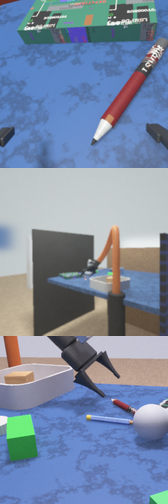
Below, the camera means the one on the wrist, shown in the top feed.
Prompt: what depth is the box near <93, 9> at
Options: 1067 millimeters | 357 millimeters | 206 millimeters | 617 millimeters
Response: 206 millimeters

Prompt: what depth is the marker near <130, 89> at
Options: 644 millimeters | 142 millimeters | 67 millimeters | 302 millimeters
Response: 142 millimeters

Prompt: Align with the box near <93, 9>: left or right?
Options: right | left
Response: right

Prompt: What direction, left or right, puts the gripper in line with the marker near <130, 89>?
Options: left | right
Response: right

